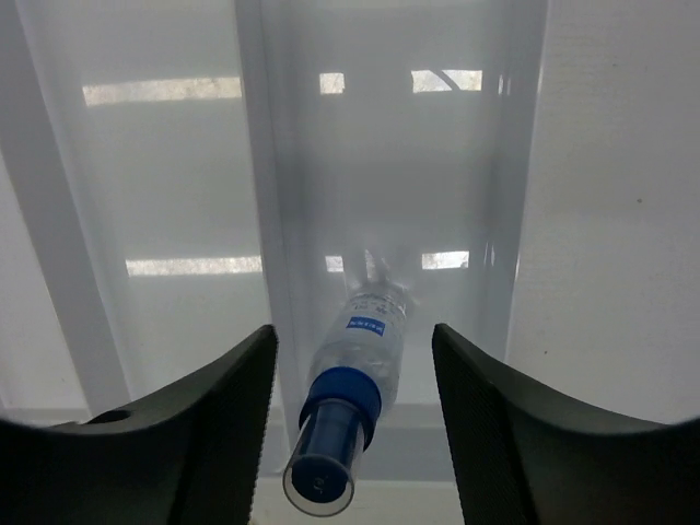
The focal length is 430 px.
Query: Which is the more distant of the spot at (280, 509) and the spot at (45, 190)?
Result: The spot at (280, 509).
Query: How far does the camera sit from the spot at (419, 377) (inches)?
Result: Approximately 9.5 inches.
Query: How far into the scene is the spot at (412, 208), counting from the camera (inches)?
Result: Approximately 7.9 inches.
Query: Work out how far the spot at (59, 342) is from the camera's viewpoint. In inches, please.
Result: Approximately 9.3 inches.
